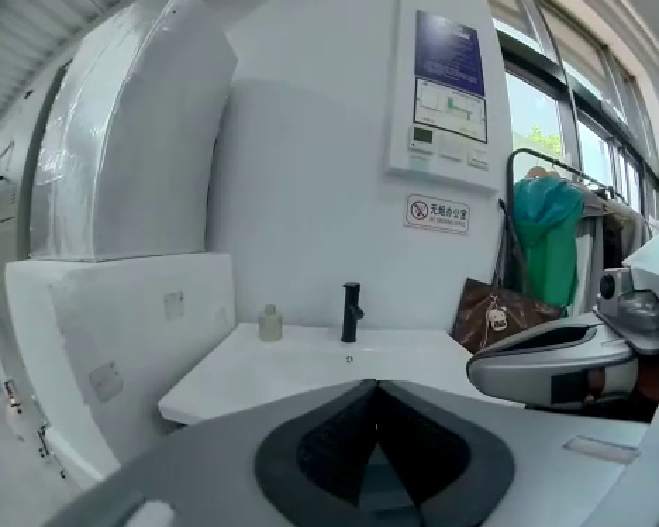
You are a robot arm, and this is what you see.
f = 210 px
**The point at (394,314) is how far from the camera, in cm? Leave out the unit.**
68.2

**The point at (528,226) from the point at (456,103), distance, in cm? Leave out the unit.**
53.0

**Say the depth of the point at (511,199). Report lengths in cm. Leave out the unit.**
59.5

